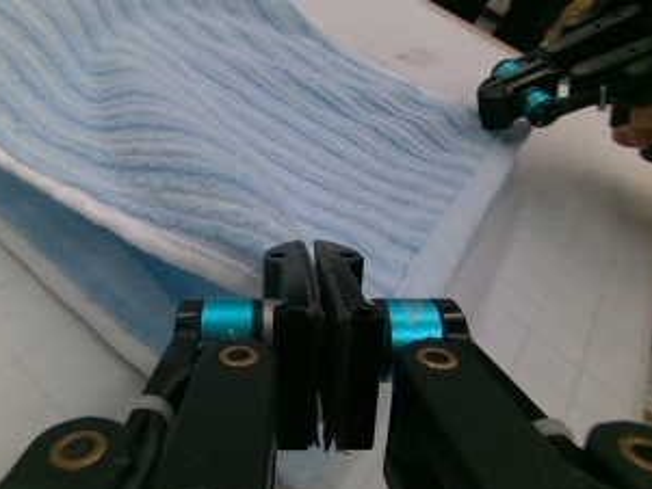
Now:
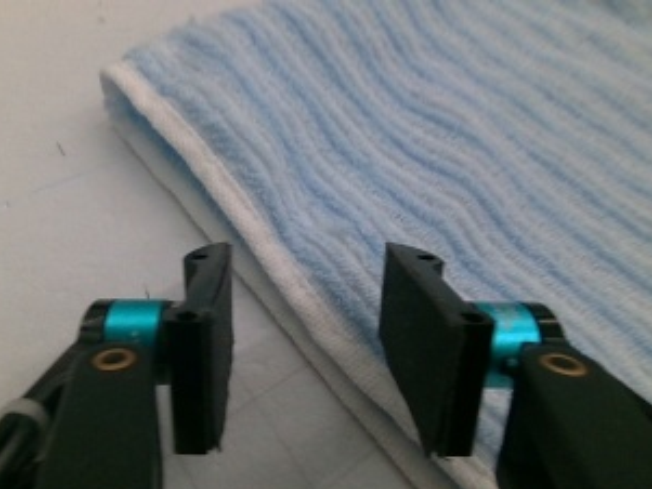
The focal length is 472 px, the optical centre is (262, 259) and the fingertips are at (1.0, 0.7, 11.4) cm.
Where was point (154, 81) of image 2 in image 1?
out of view
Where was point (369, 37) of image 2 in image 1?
[62, 15]
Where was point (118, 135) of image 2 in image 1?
out of view
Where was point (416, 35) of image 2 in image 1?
[102, 26]
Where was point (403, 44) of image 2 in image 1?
[92, 29]
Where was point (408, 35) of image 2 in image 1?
[95, 23]
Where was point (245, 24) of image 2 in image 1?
out of view
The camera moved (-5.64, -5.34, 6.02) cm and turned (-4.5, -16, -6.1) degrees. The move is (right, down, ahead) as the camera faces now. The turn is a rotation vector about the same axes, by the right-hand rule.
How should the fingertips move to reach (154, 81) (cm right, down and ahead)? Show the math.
In image 1: out of view, so can't triangulate
Depth ~ 14.7 cm
Right of the camera = (x - centre x) * depth / focal length = (154 - 262) * 14.7 / 472 = -3.4 cm
Down from the camera = (y - centre y) * depth / focal length = (81 - 259) * 14.7 / 472 = -5.5 cm
Offset = (right, down, depth) - fingertips = (-3.4, -5.5, 14.7) - (1.0, 0.7, 11.4) = (-4.4, -6.2, 3.3) cm
Would the fingertips close on that exact spot? no
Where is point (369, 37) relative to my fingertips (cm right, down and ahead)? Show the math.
In image 1: (62, 15)
Lens distortion: small
Without the rotation = (62, 15) rotated by (4.5, 16, 6.1) degrees = (226, -28)
Parallax in x = 226 - 369 = -143 px
Pixels from centre = 226 - 262 = -36 px
Depth = (focal length * move right - pixels from centre * move ahead) / parallax = (472 * (-5.64) - (-36) * 6.02) / (-143) = (-2662.08 - (-216.72)) / (-143) = -2445.36 / (-143) = 17.1 cm
Right of the camera = (x - centre x) * depth / focal length = (369 - 262) * 17.1 / 472 = 3.9 cm
Down from the camera = (y - centre y) * depth / focal length = (37 - 259) * 17.1 / 472 = -8.0 cm
Offset = (right, down, depth) - fingertips = (3.9, -8.0, 17.1) - (1.0, 0.7, 11.4) = (2.9, -8.7, 5.7) cm
Would the fingertips close on that exact spot? no
